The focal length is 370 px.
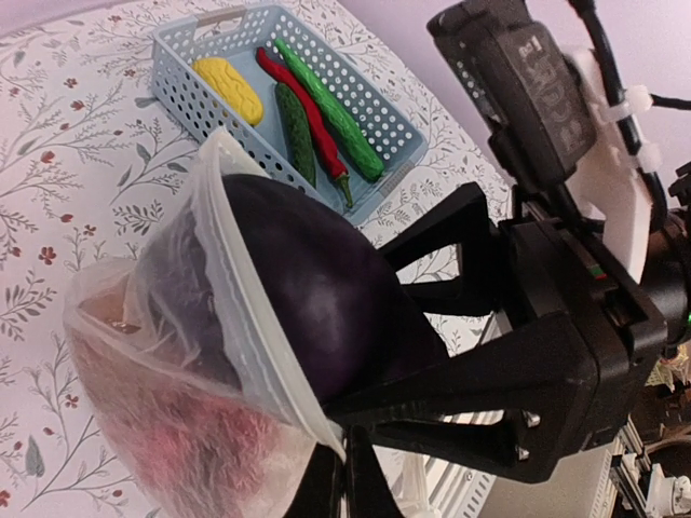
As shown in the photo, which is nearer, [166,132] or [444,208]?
[444,208]

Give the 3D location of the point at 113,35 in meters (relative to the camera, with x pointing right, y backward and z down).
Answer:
(-0.301, -0.361, -0.289)

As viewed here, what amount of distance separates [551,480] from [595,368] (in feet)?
1.859

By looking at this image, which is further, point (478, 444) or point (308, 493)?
point (478, 444)

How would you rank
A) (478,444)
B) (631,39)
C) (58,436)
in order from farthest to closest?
(631,39), (58,436), (478,444)

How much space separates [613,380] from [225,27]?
1.587ft

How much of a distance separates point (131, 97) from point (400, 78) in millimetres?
498

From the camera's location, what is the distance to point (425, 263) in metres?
0.474

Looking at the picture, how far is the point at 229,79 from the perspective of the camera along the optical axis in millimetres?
365

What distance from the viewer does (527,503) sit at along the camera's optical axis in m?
0.400

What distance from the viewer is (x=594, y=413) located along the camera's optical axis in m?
0.079

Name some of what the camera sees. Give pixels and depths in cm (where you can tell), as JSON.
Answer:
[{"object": "light-blue slotted plastic basket", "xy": [188, 96], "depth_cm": 32.5}, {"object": "thin clear press-seal zipper", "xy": [260, 323]}, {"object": "long red chili", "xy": [316, 120], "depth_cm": 44.8}]

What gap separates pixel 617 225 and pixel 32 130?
1.497ft

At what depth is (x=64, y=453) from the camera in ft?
0.645

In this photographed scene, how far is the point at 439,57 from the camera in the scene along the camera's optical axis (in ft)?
2.297

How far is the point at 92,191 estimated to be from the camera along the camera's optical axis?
11.35 inches

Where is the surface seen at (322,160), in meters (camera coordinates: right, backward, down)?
(-0.024, -0.437, -0.114)

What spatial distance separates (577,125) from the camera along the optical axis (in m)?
0.074
